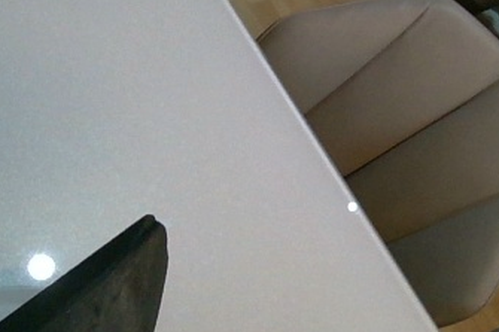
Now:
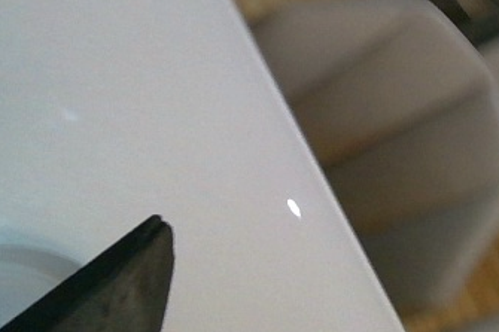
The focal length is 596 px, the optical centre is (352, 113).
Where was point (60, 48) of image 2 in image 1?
[61, 84]
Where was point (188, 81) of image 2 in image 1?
[195, 102]
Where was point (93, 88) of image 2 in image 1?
[96, 120]
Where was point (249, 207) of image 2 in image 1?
[264, 223]
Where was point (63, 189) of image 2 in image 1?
[68, 223]
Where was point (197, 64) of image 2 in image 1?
[204, 85]
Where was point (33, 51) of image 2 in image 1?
[34, 90]
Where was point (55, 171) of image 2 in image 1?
[60, 206]
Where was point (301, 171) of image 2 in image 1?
[319, 181]
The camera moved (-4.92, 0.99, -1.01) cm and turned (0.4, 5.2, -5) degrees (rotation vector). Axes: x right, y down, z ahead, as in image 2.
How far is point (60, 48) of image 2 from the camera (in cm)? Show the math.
Match in image 1: (61, 84)
Lens distortion: small
Without the rotation = (61, 84) rotated by (-0.4, -5.2, 5) degrees = (-5, 58)
Parallax in x = -5 - 60 = -65 px
Pixels from centre = -5 - 352 = -357 px
Depth = (focal length * move right - pixels from centre * move ahead) / parallax = (596 * (-4.92) - (-357) * (-1.01)) / (-65) = (-2932.32 - 360.57) / (-65) = -3292.89 / (-65) = 50.7 cm
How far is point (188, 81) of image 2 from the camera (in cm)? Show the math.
Match in image 1: (195, 102)
Lens distortion: small
Without the rotation = (195, 102) rotated by (-0.4, -5.2, 5) degrees = (137, 89)
Parallax in x = 137 - 188 = -51 px
Pixels from centre = 137 - 352 = -215 px
Depth = (focal length * move right - pixels from centre * move ahead) / parallax = (596 * (-4.92) - (-215) * (-1.01)) / (-51) = (-2932.32 - 217.15) / (-51) = -3149.47 / (-51) = 61.8 cm
